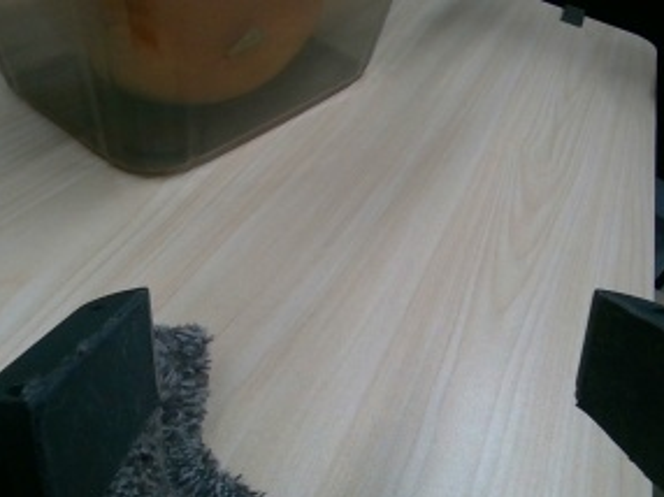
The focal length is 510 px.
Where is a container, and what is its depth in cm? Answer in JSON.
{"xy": [168, 77], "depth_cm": 20.6}
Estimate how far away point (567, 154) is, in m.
0.317
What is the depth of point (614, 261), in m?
0.256
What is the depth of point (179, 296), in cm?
19.7
